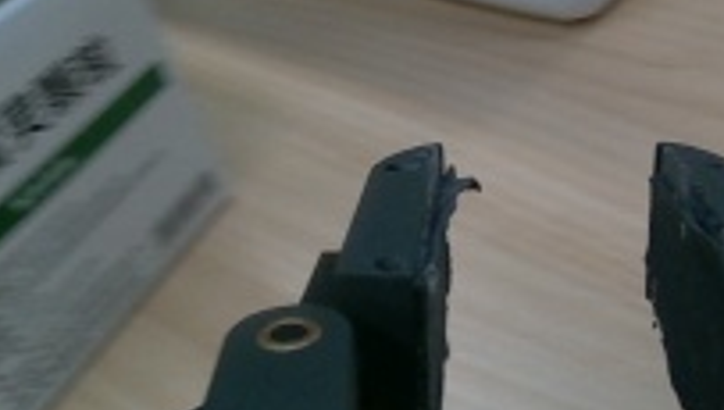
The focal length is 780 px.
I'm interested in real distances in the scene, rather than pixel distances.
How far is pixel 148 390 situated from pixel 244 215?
0.05 metres

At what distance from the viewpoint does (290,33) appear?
0.867 feet

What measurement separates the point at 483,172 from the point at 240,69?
9.6 centimetres

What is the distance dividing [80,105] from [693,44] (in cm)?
16.6

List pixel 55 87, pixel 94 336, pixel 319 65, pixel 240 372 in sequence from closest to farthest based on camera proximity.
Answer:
pixel 240 372, pixel 55 87, pixel 94 336, pixel 319 65

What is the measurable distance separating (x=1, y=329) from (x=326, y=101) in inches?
4.21

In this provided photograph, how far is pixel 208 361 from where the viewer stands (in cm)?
17.5

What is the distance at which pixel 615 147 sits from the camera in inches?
7.65

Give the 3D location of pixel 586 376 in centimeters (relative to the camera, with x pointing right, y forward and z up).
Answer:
(4.5, 15.1, -3.4)

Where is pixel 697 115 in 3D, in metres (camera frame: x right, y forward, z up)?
(0.090, 0.197, 0.024)

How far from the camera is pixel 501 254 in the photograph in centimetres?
17.8

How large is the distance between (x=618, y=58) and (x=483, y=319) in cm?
10.1

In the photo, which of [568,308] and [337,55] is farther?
[337,55]

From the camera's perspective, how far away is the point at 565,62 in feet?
0.74

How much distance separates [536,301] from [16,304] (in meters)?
0.10

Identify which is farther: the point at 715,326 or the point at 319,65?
the point at 319,65

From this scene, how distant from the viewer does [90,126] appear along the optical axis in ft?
0.54

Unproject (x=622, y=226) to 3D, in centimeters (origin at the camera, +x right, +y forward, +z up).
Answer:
(6.1, 17.5, -0.5)

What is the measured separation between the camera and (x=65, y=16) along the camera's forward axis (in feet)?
0.50

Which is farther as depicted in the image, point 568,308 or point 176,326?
point 176,326

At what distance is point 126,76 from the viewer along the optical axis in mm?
169

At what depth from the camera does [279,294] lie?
18.3cm

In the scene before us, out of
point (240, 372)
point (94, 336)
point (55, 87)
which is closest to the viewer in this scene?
point (240, 372)
